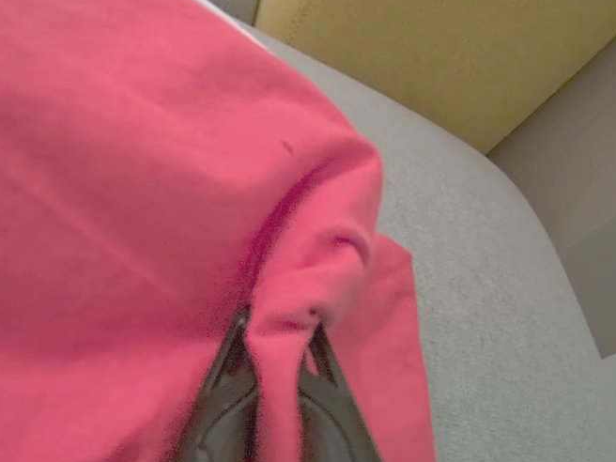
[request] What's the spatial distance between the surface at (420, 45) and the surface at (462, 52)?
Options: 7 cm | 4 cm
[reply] 4 cm
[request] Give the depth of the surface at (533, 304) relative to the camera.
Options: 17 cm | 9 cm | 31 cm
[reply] 31 cm
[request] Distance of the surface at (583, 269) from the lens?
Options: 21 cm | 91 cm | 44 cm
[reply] 44 cm
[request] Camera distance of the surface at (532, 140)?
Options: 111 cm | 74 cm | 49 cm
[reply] 49 cm
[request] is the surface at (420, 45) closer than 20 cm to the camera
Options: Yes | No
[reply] No
